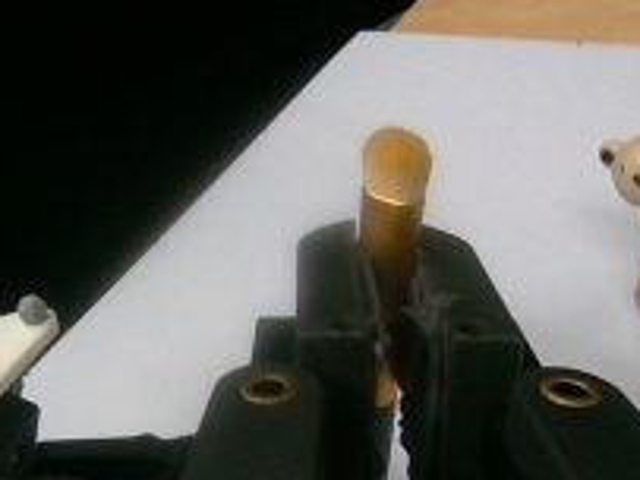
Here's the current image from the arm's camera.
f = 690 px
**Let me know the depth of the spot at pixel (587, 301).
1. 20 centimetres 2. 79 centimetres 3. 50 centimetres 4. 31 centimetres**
4. 31 centimetres

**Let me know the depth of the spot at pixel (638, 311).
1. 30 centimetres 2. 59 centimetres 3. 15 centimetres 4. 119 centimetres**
1. 30 centimetres

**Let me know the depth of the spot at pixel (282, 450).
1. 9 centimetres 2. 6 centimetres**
2. 6 centimetres

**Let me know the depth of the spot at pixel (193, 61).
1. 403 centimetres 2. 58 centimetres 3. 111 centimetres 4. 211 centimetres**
3. 111 centimetres

